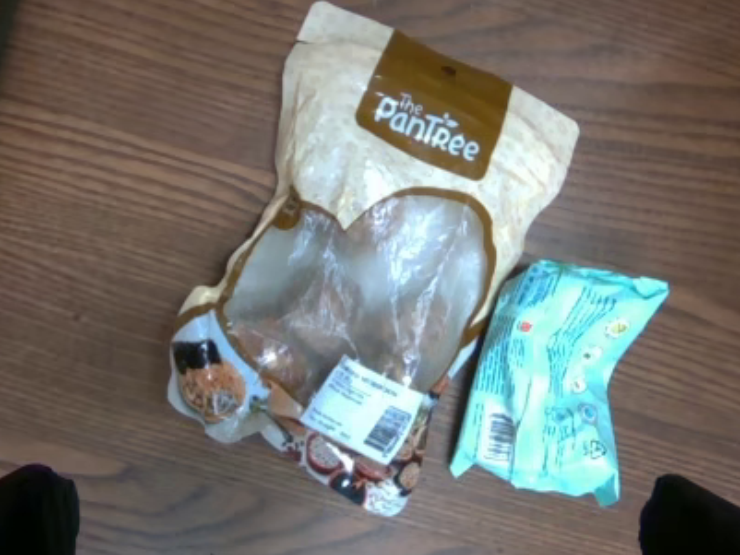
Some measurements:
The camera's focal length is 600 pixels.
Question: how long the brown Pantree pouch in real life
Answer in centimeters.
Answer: 21.2

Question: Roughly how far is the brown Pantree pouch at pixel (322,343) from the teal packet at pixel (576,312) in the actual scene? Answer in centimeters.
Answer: 12.2

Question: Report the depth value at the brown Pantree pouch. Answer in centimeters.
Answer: 27.6

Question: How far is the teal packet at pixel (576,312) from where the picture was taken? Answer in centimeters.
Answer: 28.6

